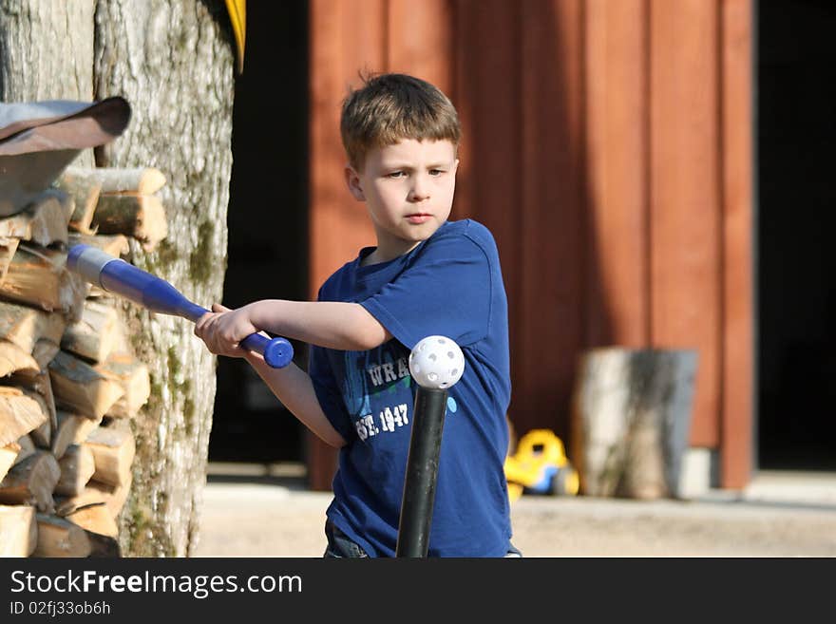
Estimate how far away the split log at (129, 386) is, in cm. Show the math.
Edge pixels: (121, 354), (121, 419)
Physical span ≈ 15.6 cm
Span in pixels = 419 − 354 = 65 px
Focal length ≈ 2480 px
Depth = focal length × physical span / span in pixels = 2480 × 15.6 / 65 = 595.2 cm
